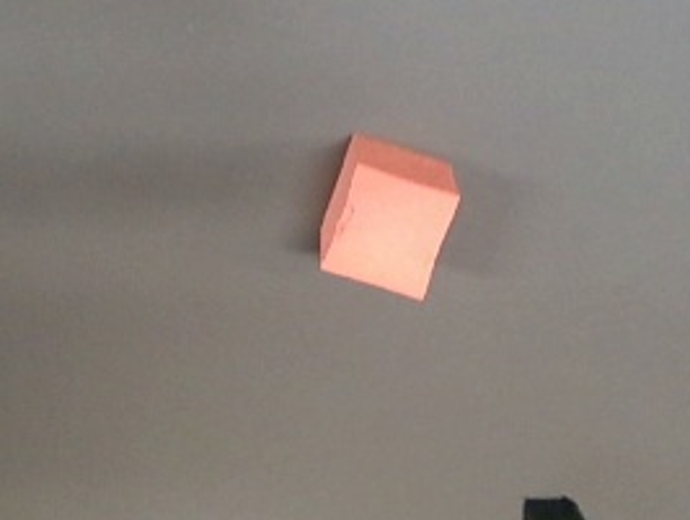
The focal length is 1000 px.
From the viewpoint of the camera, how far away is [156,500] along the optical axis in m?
0.67

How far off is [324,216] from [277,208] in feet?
0.09

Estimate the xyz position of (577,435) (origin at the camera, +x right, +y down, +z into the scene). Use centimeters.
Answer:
(14.6, 10.9, 65.4)

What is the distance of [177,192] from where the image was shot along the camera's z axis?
1.934ft

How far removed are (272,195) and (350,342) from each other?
107mm

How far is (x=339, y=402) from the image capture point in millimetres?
645

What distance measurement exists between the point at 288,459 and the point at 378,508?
0.07 meters

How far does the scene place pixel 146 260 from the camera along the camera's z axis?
0.61 meters

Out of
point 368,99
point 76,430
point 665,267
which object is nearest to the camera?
point 368,99

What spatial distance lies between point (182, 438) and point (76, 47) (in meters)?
0.26

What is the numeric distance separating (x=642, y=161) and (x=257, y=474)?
0.31m

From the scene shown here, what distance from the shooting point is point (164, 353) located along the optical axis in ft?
2.07

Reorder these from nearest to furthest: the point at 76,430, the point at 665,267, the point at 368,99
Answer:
the point at 368,99 → the point at 665,267 → the point at 76,430

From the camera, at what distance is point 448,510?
676 millimetres

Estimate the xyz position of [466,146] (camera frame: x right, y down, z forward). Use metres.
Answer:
(0.070, -0.066, 0.580)

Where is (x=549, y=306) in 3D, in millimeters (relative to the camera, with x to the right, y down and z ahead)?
(123, 27, 620)

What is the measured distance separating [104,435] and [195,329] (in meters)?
0.10

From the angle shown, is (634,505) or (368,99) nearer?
(368,99)

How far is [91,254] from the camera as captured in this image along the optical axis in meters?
0.60

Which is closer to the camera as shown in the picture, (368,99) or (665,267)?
(368,99)

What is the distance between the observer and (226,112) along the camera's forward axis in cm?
57.1

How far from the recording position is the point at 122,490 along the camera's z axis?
670 mm

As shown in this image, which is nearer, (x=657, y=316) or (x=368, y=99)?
(x=368, y=99)
